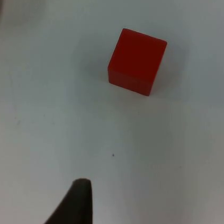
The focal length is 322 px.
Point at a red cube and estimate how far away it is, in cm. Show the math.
Position in the image: (137, 61)
Endpoints: (126, 88), (144, 34)
Span in the image = √((144 − 126)² + (88 − 34)²) = 57 px
Physical span ≈ 6.3 cm
Depth = focal length × physical span / span in the image = 322 × 6.3 / 57 = 35.6 cm
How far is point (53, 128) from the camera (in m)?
0.364
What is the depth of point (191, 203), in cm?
33.8
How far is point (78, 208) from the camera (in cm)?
9.2
